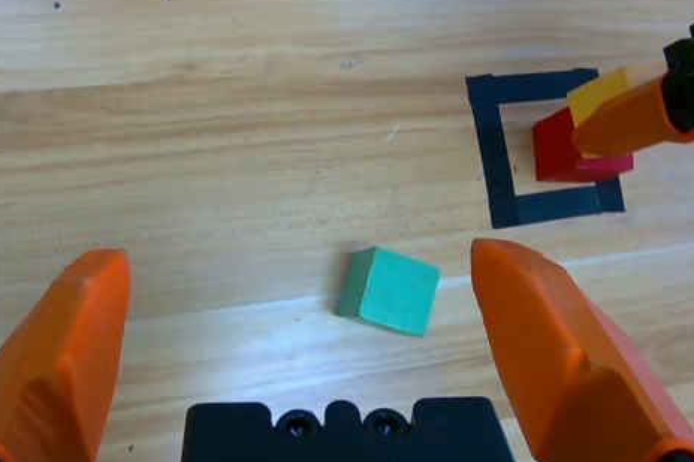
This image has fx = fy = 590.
- Suppose the image is mirrored so that its top and bottom trade places. Is the tape square then on the left or right side?
- Right.
- Moving sideways at a steady speed, the tape square would exit the picture quickest by heading which way, left or right?
- Right.
